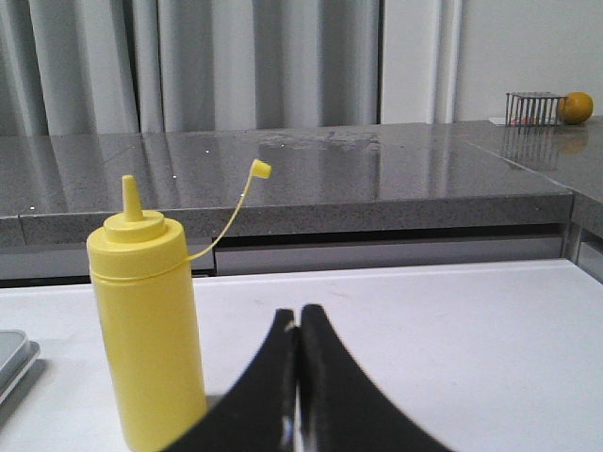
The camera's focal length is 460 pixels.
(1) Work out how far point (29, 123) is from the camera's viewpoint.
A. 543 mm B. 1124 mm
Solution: B. 1124 mm
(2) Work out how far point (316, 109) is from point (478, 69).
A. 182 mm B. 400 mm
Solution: B. 400 mm
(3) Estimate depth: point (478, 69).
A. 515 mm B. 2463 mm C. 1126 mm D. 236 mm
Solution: C. 1126 mm
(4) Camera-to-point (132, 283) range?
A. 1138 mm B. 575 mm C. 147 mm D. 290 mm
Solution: D. 290 mm
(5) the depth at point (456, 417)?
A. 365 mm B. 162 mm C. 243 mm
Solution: A. 365 mm
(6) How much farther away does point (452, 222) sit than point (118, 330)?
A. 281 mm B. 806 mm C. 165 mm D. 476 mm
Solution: A. 281 mm
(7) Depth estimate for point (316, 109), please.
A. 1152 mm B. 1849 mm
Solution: A. 1152 mm
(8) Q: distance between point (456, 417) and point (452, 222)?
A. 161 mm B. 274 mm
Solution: B. 274 mm
